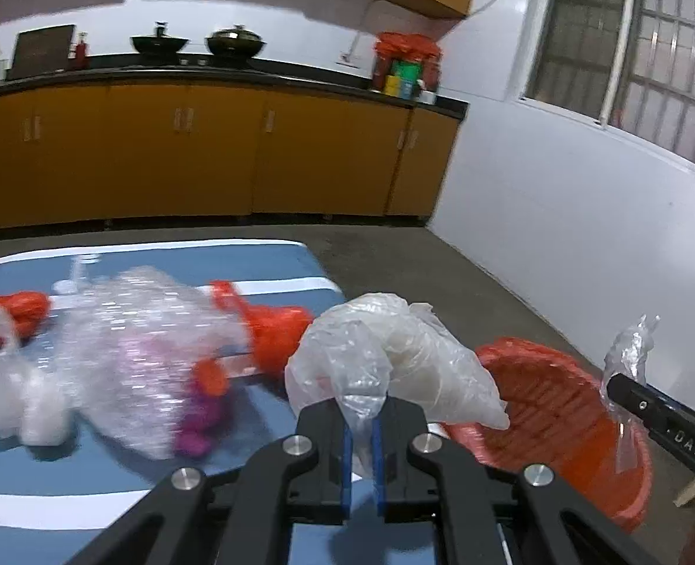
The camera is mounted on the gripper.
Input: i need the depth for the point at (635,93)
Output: about 1152 mm
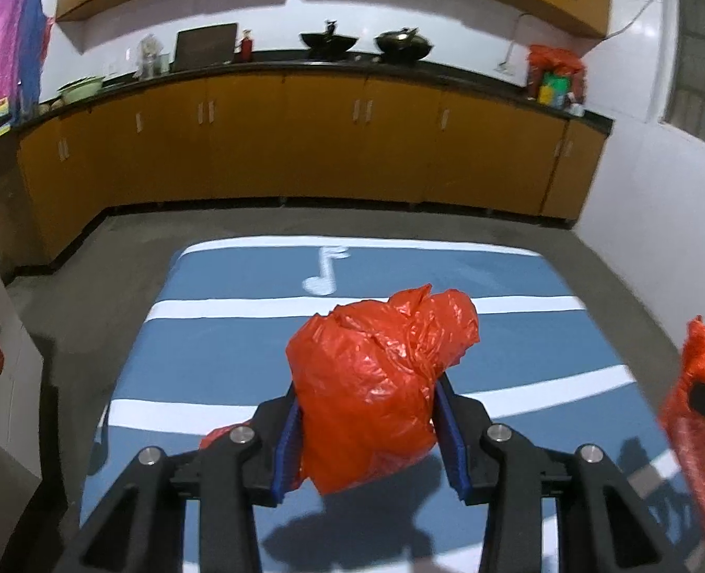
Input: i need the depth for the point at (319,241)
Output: about 438 mm
